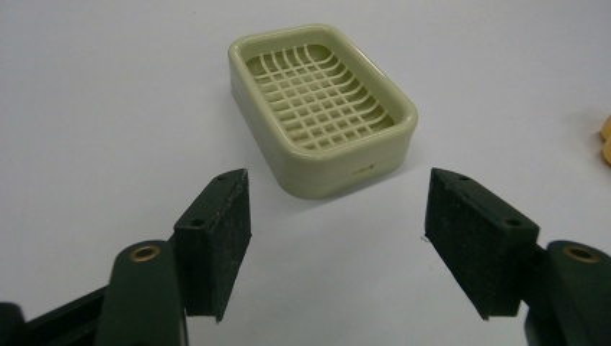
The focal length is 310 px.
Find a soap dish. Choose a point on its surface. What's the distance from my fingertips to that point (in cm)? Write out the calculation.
Where the fingertips would meet: pixel (333, 191), depth ≈ 11.2 cm
Soap dish: pixel (322, 108), depth ≈ 19.7 cm
Forward = object depth - fingertip depth = 19.7 - 11.2 = 8.5 cm
Right of the fingertips ≈ 0.1 cm
Down from the fingertips ≈ -4.7 cm
Distance = √(forward² + right² + down²) = √(8.5² + 0.1² + (-4.7)²) = 9.7 cm
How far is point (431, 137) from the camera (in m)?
0.210
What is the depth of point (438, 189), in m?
0.094
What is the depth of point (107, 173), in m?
0.178
